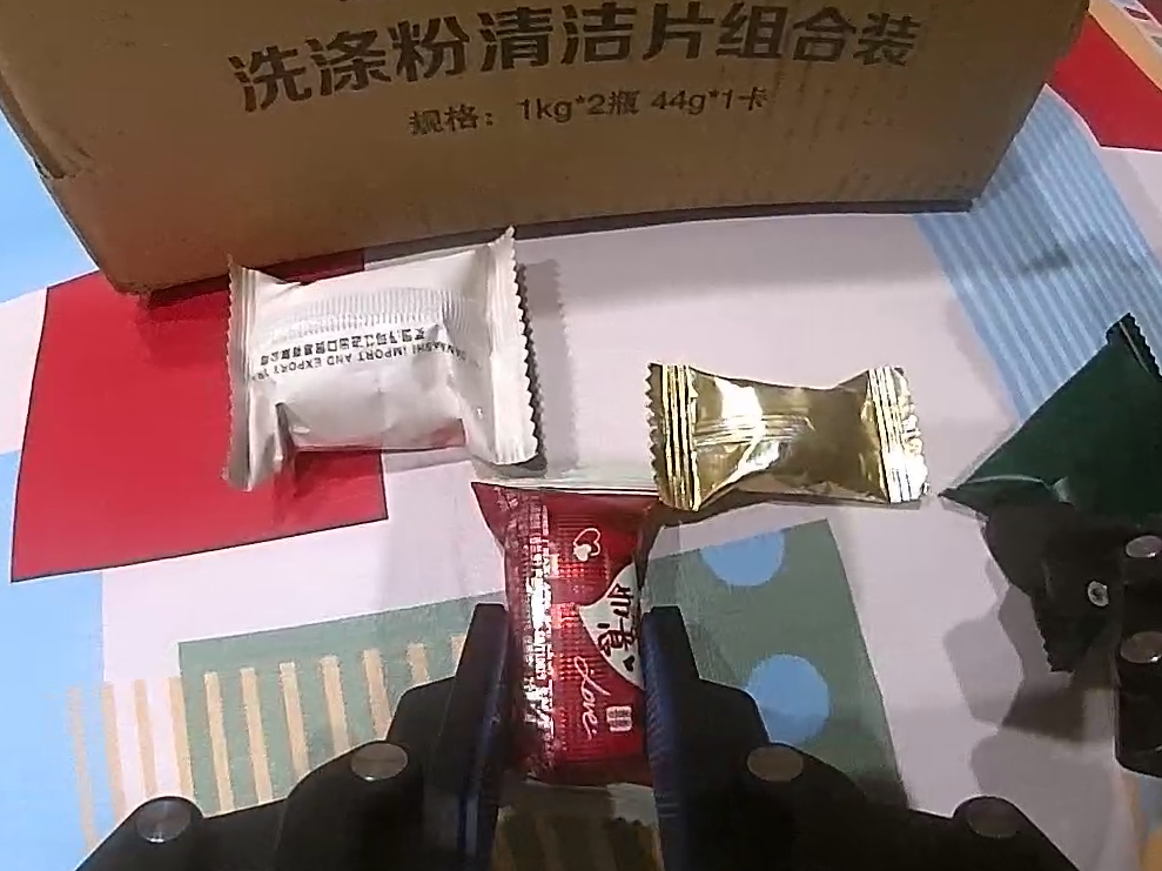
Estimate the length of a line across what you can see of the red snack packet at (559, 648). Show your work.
True span: about 4.8 cm
Endpoints: (555, 781), (565, 489)
Span in pixels = sqrt((565 - 555)^2 + (781 - 489)^2) = 292 px
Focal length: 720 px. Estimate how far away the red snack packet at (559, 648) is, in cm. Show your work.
Depth = focal length * true span / span in pixels = 720 * 4.8 / 292 = 11.8 cm
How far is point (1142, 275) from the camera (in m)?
0.173
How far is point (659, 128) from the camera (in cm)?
13.9
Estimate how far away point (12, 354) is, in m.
0.154
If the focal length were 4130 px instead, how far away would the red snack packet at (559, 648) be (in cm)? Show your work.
Depth = focal length * true span / span in pixels = 4130 * 4.8 / 292 = 67.9 cm
